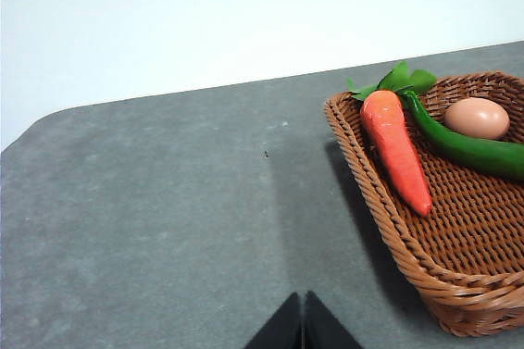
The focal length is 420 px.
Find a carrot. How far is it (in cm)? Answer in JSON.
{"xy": [381, 113], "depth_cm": 38.3}
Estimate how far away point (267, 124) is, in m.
0.55
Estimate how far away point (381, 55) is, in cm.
72.5
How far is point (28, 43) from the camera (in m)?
0.63
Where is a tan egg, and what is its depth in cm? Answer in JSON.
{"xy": [476, 118], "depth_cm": 39.4}
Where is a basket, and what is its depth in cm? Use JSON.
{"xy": [498, 257], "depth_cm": 28.5}
